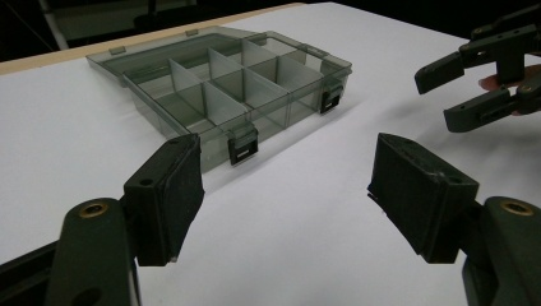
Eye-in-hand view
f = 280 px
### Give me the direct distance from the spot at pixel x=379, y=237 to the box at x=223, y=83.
approximately 19.0 centimeters

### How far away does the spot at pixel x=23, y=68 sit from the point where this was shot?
approximately 36.7 centimeters

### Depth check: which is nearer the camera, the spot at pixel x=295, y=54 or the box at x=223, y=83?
the box at x=223, y=83

